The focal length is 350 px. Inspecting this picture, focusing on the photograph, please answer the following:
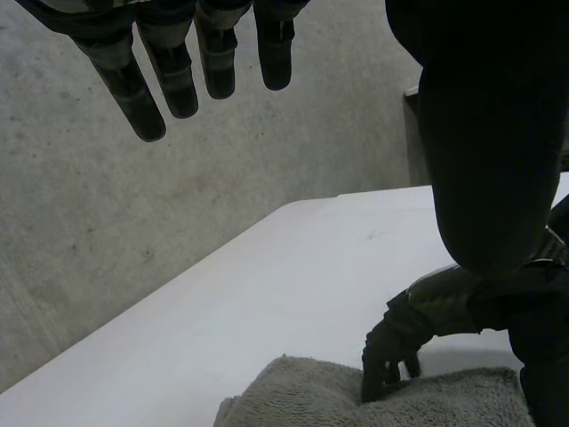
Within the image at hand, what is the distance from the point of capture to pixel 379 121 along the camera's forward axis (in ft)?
4.790

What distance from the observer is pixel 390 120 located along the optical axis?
5.046 ft

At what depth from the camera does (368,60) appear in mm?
1410

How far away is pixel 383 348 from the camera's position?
26.3 centimetres

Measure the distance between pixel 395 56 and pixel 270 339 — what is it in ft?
5.128

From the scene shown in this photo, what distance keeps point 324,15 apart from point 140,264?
1.018 meters

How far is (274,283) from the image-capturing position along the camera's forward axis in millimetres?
561

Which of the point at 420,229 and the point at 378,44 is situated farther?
the point at 378,44

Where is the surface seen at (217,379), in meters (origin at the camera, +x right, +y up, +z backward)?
(-0.075, -0.181, -0.385)

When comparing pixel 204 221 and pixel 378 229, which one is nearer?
pixel 378 229

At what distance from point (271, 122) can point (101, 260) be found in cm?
57.6

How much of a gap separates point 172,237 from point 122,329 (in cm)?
22.1

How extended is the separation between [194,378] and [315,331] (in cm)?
15.0

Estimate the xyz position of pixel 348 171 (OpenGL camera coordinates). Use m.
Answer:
(0.231, 0.165, -1.273)

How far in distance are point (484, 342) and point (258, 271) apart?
387 millimetres

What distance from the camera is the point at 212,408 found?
34.6 centimetres

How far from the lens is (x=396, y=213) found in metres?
0.664

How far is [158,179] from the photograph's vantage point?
2.413ft

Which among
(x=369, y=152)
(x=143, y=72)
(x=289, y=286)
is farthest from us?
(x=369, y=152)

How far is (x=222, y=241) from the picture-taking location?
0.851 metres

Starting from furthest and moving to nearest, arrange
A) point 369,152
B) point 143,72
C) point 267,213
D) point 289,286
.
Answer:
point 369,152
point 267,213
point 143,72
point 289,286

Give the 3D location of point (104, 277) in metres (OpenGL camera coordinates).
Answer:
(-0.338, -0.115, -0.647)

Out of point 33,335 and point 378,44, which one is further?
point 378,44
